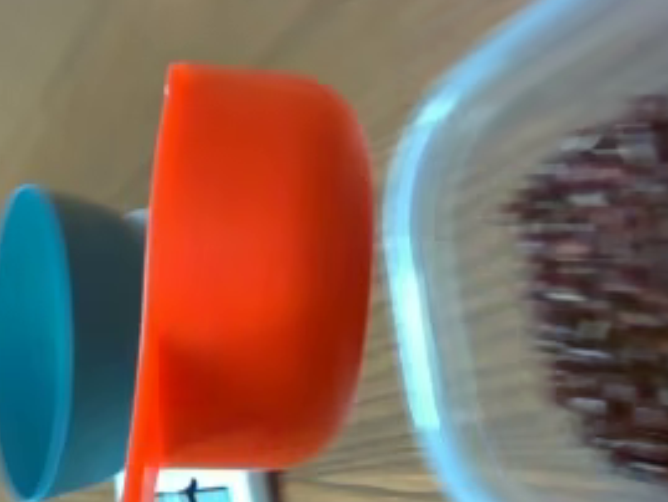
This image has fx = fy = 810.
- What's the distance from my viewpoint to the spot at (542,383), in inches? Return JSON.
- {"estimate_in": 8.4}
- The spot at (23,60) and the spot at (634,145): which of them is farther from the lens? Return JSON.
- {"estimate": "spot at (23,60)"}
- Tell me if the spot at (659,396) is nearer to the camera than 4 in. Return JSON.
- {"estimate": false}
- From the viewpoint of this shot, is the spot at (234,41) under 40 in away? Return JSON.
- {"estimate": true}
